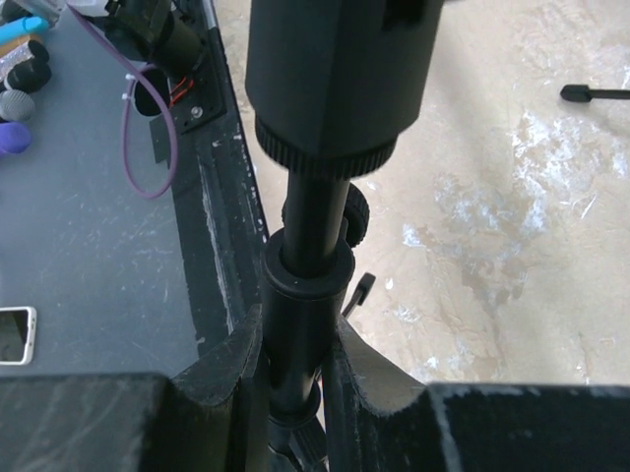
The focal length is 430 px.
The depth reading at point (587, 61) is 0.359m.
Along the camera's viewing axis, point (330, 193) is 0.073m out.
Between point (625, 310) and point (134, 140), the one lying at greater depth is point (134, 140).
